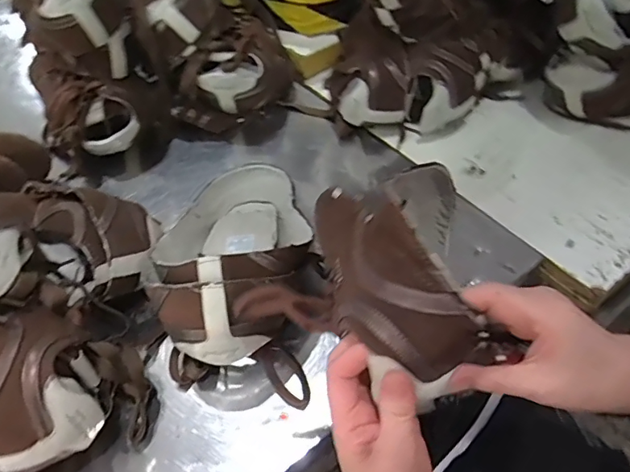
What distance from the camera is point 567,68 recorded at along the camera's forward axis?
676 millimetres

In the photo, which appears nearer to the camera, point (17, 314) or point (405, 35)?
point (17, 314)

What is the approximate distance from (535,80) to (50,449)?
0.80m

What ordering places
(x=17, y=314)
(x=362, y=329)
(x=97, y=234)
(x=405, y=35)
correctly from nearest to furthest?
(x=362, y=329), (x=17, y=314), (x=97, y=234), (x=405, y=35)

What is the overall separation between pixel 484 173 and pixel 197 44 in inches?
17.18

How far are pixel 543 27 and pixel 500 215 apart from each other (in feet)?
0.98

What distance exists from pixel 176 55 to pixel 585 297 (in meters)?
0.61

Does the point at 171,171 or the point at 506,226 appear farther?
the point at 171,171

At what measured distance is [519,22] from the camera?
2.241 feet

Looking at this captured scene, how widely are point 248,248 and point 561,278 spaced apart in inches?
13.75

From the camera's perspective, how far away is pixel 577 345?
0.921ft

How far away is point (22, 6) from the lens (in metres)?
0.68

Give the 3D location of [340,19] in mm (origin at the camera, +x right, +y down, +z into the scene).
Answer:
(43, -368, 843)

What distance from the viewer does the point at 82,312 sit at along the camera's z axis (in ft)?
1.47

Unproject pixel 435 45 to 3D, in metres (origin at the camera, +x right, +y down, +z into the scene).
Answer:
(0.157, -0.248, 0.645)

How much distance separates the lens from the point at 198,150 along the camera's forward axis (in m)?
0.73

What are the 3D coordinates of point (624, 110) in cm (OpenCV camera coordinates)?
(47.2, -19.1, 75.4)

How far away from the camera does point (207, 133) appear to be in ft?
2.49

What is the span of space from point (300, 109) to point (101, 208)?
0.37 meters

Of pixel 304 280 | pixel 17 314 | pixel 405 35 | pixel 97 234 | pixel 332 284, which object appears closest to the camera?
pixel 332 284

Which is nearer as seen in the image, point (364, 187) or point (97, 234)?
point (97, 234)

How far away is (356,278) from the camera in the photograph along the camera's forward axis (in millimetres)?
329

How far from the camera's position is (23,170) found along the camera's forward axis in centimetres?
65.8
